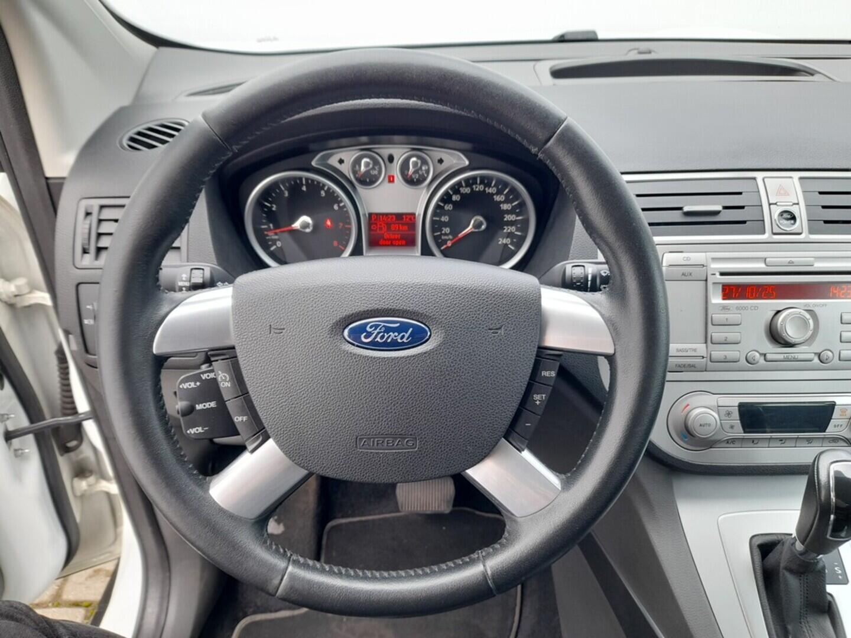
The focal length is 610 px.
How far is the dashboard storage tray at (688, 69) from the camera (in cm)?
82.5
